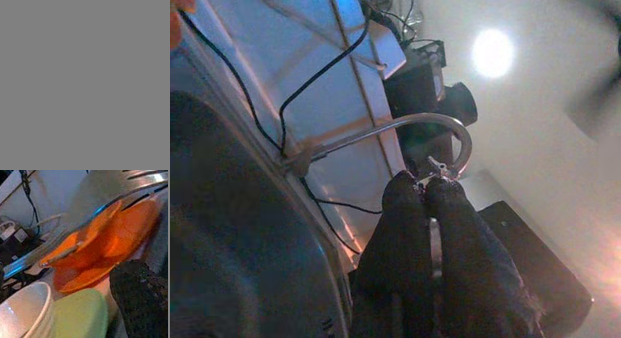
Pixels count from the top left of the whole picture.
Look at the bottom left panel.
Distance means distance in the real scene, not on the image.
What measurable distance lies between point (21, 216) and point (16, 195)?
0.078 metres

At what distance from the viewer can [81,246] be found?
0.364 m

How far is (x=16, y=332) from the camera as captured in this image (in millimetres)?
344

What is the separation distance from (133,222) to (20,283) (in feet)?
1.052

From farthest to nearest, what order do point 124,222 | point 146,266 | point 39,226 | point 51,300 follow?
point 39,226
point 124,222
point 51,300
point 146,266

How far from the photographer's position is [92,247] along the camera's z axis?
38.1 cm

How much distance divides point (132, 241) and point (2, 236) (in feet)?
1.502

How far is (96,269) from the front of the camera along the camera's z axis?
0.405 metres

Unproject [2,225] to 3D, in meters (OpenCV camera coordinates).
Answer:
(-0.270, -0.096, 0.781)

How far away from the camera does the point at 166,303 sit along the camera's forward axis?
0.075 m

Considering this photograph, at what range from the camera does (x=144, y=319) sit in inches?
3.24

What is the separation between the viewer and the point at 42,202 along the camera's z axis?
2.128 ft

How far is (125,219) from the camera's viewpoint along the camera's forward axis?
17.55 inches

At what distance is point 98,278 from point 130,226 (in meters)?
0.111

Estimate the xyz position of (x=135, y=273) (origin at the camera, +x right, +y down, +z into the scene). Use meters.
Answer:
(0.018, 0.007, 0.093)

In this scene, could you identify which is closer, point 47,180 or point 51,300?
point 51,300

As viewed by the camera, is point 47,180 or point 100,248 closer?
point 100,248
